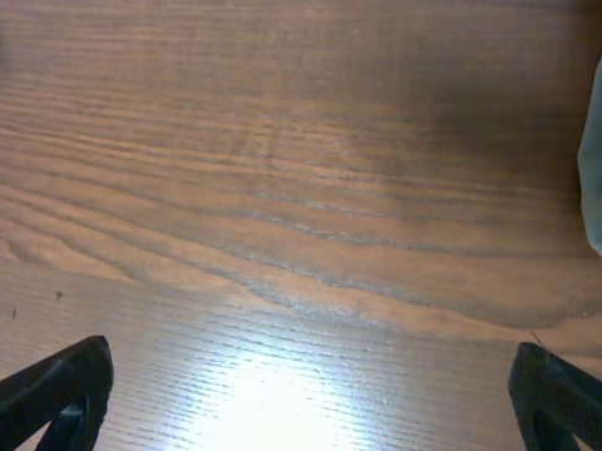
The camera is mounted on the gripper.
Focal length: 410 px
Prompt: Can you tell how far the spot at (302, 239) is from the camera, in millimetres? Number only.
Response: 242

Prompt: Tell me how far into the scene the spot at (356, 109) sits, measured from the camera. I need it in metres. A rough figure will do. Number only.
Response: 0.24

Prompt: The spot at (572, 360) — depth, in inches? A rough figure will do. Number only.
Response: 8

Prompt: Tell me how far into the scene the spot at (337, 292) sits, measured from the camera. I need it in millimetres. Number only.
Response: 235

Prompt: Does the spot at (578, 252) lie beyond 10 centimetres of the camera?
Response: yes

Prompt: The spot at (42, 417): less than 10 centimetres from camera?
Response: yes

